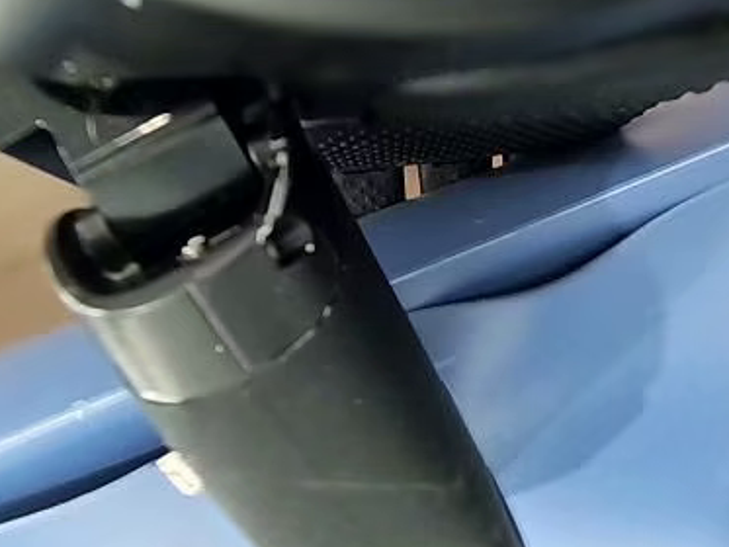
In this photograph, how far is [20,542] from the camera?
90 mm

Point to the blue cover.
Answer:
(706, 479)

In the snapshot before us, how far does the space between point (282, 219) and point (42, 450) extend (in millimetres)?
59

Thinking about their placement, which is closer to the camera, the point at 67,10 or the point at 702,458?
the point at 67,10

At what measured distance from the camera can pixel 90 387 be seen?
0.293 feet

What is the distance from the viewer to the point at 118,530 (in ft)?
0.30

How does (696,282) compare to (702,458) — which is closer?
(696,282)

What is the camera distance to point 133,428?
87mm

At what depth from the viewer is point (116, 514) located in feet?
0.30

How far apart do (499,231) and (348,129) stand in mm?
40

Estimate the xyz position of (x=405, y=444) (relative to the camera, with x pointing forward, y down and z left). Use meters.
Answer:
(0.065, 0.019, -0.005)

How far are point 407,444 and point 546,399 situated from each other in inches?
2.16

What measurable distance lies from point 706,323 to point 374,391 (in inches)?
3.47

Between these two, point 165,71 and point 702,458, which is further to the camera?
point 702,458

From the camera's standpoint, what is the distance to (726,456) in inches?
5.37

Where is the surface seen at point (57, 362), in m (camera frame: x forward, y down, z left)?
(0.101, 0.015, 0.051)

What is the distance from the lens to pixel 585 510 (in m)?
0.12

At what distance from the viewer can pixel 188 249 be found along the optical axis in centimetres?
5.8
